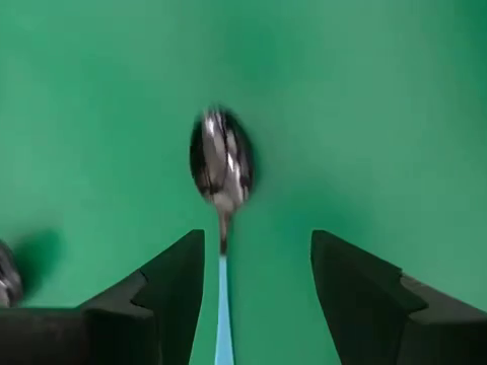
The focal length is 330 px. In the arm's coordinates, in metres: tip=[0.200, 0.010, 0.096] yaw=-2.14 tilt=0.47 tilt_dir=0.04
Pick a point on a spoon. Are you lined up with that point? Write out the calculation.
Spoon: pixel (220, 147)
Spot straight below the gripper: (290, 218)
Offset right in the image ≈ -0.037 m
Offset up in the image ≈ 0.041 m
Image right, in the arm's axes = (cos(yaw), sin(yaw)) = (cos(-2.14), sin(-2.14)) = (-0.539, -0.842)
Image up, in the arm's axes = (-sin(yaw), cos(yaw)) = (0.842, -0.539)
Move = offset right · image right + offset up · image up = -0.037 · (-0.539, -0.842) + 0.041 · (0.842, -0.539) = (0.054, 0.009) m
New position = tip + move = (0.200, 0.010) + (0.054, 0.009) = (0.254, 0.019) m
Length of the move = √(0.054² + 0.009²) = 0.055 m
Lined up (within 0.02 m)? 0.055 ≥ 0.02, so no
